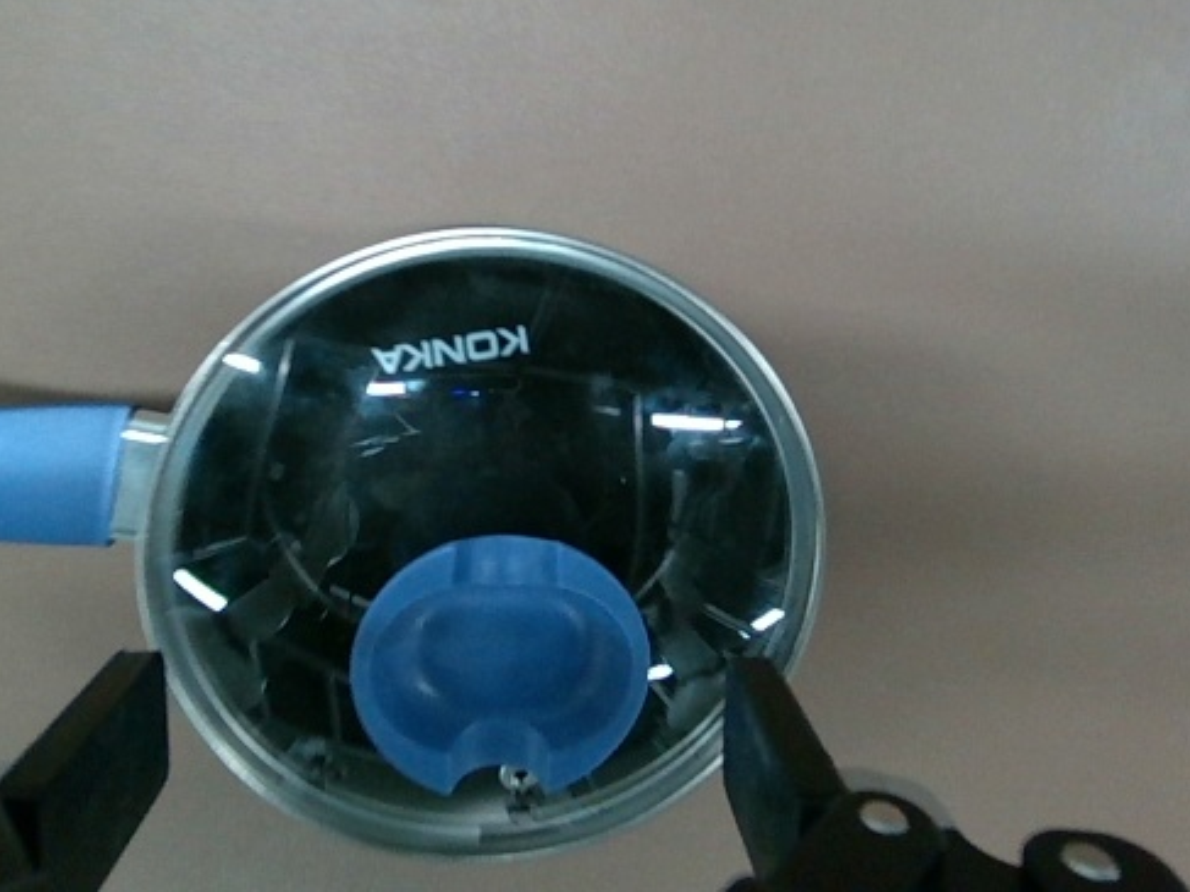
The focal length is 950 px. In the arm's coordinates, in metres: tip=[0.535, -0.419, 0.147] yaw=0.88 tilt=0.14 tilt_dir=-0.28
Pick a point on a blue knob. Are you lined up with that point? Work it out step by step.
Blue knob: pixel (502, 658)
Where the gripper would land: (449, 607)
Error right in the picture ≈ 0.010 m
Error up in the picture ≈ -0.012 m
Picture right, in the arm's axes = (cos(yaw), sin(yaw)) = (cos(0.88), sin(0.88)) = (0.637, 0.771)
Picture up, in the arm's axes = (-sin(yaw), cos(yaw)) = (-0.771, 0.637)
Move = error right × picture right + error up × picture up = 0.010 × (0.637, 0.771) + (-0.012) × (-0.771, 0.637) = (0.016, 0.000) m
Target = tip + move = (0.535, -0.419) + (0.016, 0.000) = (0.551, -0.419) m
Distance to move = √(0.016² + 0.000²) = 0.016 m
Lined up (within 0.02 m)? 0.016 < 0.02, so yes
